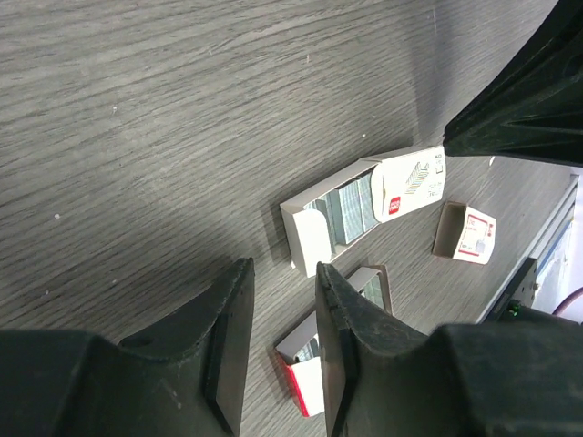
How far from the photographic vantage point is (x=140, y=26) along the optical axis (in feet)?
0.357

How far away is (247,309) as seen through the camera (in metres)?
0.120

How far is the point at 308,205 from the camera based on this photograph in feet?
0.499

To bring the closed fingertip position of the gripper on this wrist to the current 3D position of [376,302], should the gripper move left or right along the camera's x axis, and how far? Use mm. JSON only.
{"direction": "right", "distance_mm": 47}

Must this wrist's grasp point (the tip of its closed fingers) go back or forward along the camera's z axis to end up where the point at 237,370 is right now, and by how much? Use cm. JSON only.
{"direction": "back", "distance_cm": 5.0}

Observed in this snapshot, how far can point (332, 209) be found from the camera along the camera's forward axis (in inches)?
6.52

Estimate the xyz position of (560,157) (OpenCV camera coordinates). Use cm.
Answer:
(13.7, -3.1, 20.0)

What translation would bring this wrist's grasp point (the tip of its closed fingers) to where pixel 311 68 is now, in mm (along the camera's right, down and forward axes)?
(11, -79, 8)

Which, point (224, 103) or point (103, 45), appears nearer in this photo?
point (103, 45)

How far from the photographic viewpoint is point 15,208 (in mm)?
96

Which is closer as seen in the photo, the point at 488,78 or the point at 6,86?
the point at 6,86

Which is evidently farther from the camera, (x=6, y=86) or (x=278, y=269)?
(x=278, y=269)

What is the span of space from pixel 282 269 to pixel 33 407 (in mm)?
140

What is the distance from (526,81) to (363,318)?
0.503 ft

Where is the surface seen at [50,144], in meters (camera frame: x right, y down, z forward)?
(-0.061, -0.019, 0.099)

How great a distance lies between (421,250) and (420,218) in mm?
23

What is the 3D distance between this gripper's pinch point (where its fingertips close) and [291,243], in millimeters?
15

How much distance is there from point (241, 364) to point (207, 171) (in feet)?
0.208

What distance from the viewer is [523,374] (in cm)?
3.1

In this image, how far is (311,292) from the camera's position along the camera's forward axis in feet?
0.608

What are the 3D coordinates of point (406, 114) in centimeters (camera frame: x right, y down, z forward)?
(6.3, -5.7, 21.5)

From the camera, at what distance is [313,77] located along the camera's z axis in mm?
160

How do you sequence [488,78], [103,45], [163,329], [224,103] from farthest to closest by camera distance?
1. [488,78]
2. [224,103]
3. [103,45]
4. [163,329]

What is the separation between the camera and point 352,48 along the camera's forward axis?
0.173 m

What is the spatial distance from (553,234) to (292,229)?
1.717 ft

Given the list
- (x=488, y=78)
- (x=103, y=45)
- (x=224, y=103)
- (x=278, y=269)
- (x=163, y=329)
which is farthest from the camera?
(x=488, y=78)

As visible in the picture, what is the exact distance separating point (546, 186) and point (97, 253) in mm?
504
